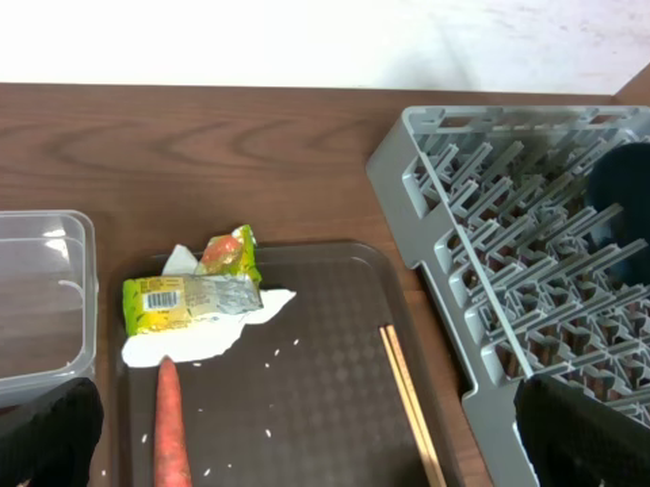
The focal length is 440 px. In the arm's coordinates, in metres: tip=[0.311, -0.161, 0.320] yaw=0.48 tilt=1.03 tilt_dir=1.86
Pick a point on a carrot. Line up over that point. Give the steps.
Carrot: pixel (169, 447)
Where the gripper would land: (191, 481)
Gap right in the image ≈ -0.021 m
Gap up in the image ≈ 0.022 m
Image right, in the arm's axes = (cos(yaw), sin(yaw)) = (cos(0.48), sin(0.48)) = (0.887, 0.462)
Image up, in the arm's axes = (-sin(yaw), cos(yaw)) = (-0.462, 0.887)
Move = gap right * image right + gap up * image up = -0.021 * (0.887, 0.462) + 0.022 * (-0.462, 0.887) = (-0.029, 0.010) m
Goal = tip + move = (0.311, -0.161) + (-0.029, 0.010) = (0.282, -0.151) m
Length of the move = sqrt((-0.029)^2 + 0.010^2) = 0.031 m
Lined up already (within 0.02 m)? 0.031 >= 0.02, so no
